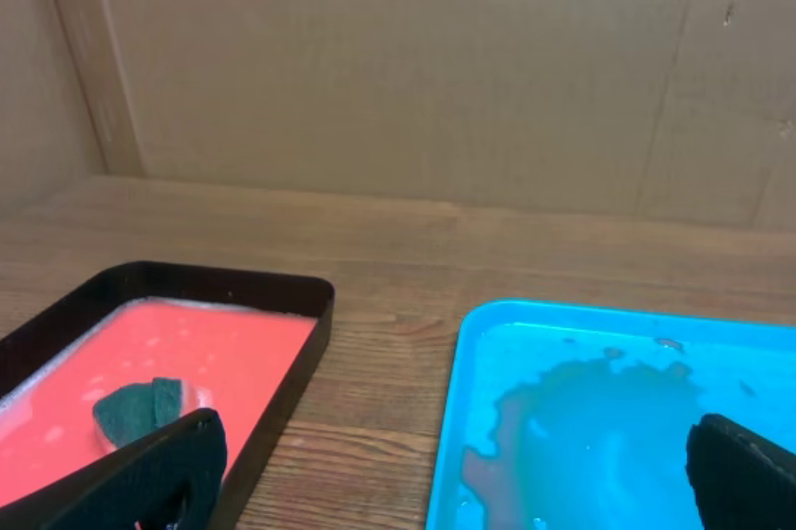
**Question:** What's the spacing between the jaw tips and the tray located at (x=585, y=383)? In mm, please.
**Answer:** 268 mm

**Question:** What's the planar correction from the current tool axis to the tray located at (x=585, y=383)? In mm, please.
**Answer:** 91 mm right / 153 mm down

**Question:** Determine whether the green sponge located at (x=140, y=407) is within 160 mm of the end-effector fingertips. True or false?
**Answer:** false

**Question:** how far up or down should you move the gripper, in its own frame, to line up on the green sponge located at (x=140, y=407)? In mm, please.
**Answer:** 115 mm down

